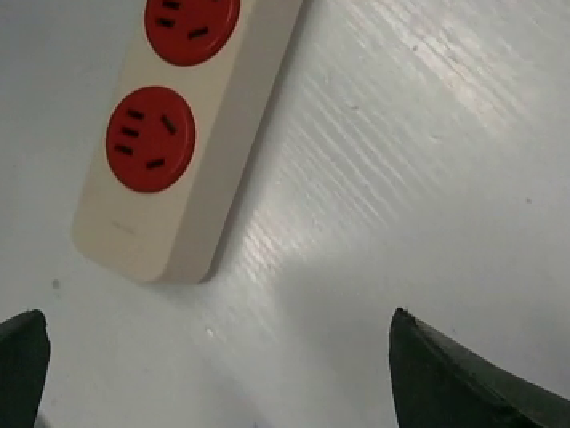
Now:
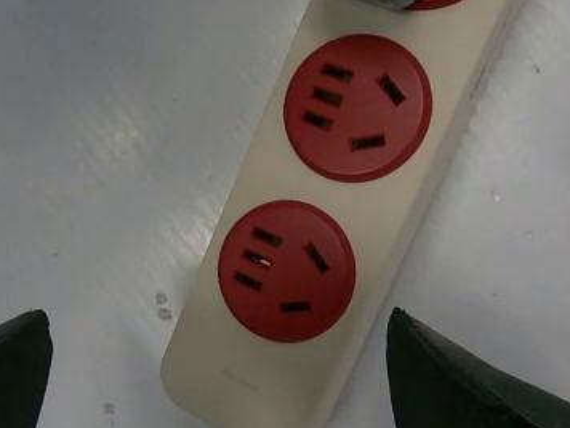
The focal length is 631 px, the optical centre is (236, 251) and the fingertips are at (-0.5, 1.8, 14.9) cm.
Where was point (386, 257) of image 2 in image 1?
[216, 117]
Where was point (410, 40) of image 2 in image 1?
out of view
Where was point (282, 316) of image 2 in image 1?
[147, 172]
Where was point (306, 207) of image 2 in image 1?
[161, 88]
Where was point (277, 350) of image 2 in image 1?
[145, 199]
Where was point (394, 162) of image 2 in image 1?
[215, 46]
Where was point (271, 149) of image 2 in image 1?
[138, 49]
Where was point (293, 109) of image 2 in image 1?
[150, 17]
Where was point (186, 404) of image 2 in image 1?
[91, 255]
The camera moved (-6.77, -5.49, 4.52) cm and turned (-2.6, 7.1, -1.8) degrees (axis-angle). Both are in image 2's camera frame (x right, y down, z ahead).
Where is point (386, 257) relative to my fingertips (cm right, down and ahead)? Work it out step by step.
Match in image 1: (216, 117)
Lens distortion: small
With the camera's turn undone = (216, 117) rotated by (2.6, -7.1, 1.8) degrees = (141, 83)
Shift in x = 141 - 386 = -245 px
Pixels from centre = 141 - 236 = -95 px
Depth = (focal length * move right - pixels from centre * move ahead) / shift = (631 * (-6.77) - (-95) * 4.52) / (-245) = (-4271.87 - (-429.4)) / (-245) = -3842.47 / (-245) = 15.7 cm
Right of the camera = (x - centre x) * depth / focal length = (386 - 236) * 15.7 / 631 = 3.7 cm
Down from the camera = (y - centre y) * depth / focal length = (257 - 251) * 15.7 / 631 = 0.1 cm
From the fingertips = (right, down, depth) - fingertips = (3.7, 0.1, 15.7) - (-0.5, 1.8, 14.9) = (4.2, -1.7, 0.8) cm
Would the fingertips close on that exact spot? no
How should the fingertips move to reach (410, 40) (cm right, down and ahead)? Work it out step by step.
Match in image 1: out of view, so can't triangulate
Estimated depth ≈ 15.2 cm
Right of the camera = (x - centre x) * depth / focal length = (410 - 236) * 15.2 / 631 = 4.2 cm
Down from the camera = (y - centre y) * depth / focal length = (40 - 251) * 15.2 / 631 = -5.1 cm
From the fingertips = (right, down, depth) - fingertips = (4.2, -5.1, 15.2) - (-0.5, 1.8, 14.9) = (4.7, -6.9, 0.3) cm
Would the fingertips close on that exact spot? no
